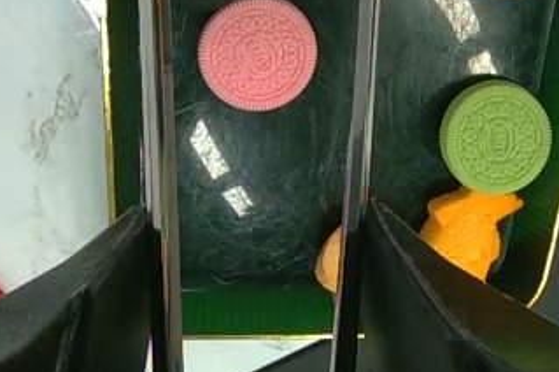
Input: Taking the pink cookie at (x=258, y=50) as reference, does the green cookie at (x=495, y=134) lie to the right or left of it in the picture?
Output: Right.
Input: Does the green cookie at (x=495, y=134) measure narrower than 3 centimetres?
Output: No.
Input: From this view, does the pink cookie at (x=258, y=50) appear narrower than 2.7 centimetres?
Output: No.
Input: Starting from the pink cookie at (x=258, y=50), which way in the image do you go to reach the green cookie at (x=495, y=134): up or down?
Output: Down.
